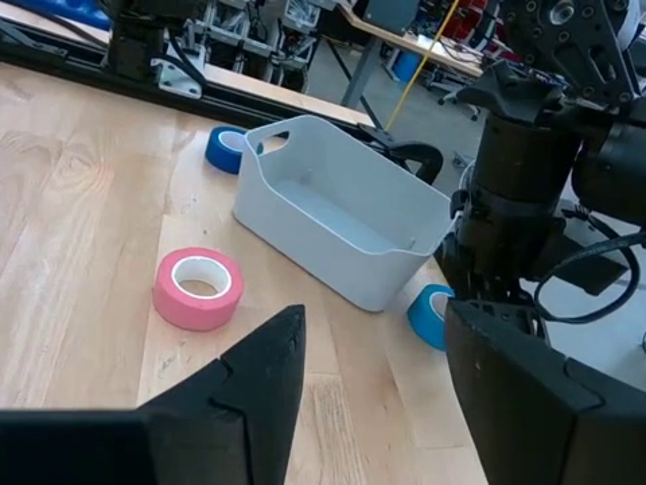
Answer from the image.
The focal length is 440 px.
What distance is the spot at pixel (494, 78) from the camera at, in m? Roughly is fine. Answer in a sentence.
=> The spot at pixel (494, 78) has a depth from the camera of 0.27m.
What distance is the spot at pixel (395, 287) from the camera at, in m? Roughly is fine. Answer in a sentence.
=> The spot at pixel (395, 287) has a depth from the camera of 0.37m.
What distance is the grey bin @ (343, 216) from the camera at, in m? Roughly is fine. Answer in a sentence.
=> The grey bin @ (343, 216) has a depth from the camera of 0.50m.
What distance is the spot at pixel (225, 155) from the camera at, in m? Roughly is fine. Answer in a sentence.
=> The spot at pixel (225, 155) has a depth from the camera of 0.47m.
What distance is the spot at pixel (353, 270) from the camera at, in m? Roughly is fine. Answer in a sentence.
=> The spot at pixel (353, 270) has a depth from the camera of 0.37m.
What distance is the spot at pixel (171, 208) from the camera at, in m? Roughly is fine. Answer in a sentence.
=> The spot at pixel (171, 208) has a depth from the camera of 0.40m.
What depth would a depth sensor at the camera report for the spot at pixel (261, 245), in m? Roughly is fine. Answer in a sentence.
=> The spot at pixel (261, 245) is at a depth of 0.41m.
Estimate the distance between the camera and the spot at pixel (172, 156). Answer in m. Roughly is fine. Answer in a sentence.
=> Measured from the camera, the spot at pixel (172, 156) is 0.46m away.
